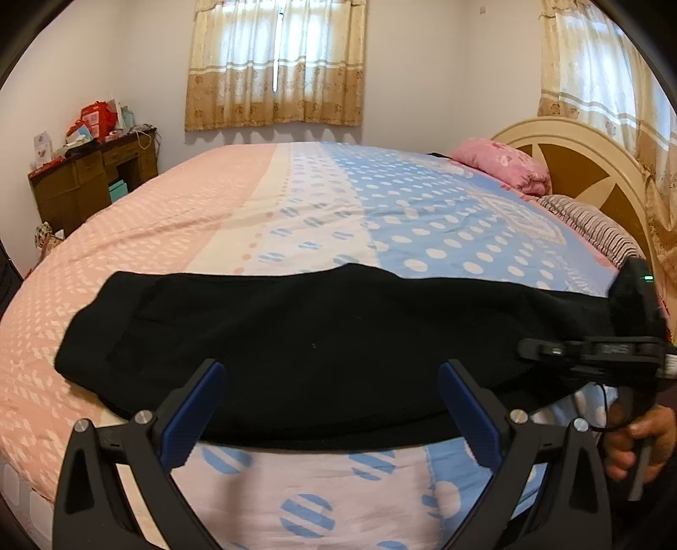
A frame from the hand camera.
Along the viewing direction, how far away is the black pants @ column 322, row 347?

about 17.8 centimetres

Q: distance between pixel column 518, row 319 and the black pants @ column 322, row 347?

about 20.0 centimetres

Give an estimate of the distance between pixel column 426, row 150 and the bed @ column 296, row 220.

about 223.0 centimetres

Report the depth value at the bed @ column 296, row 220.

about 37.7 centimetres

Please identify which of pixel column 266, row 181 and pixel column 189, row 251 is nearest the camera.

pixel column 189, row 251

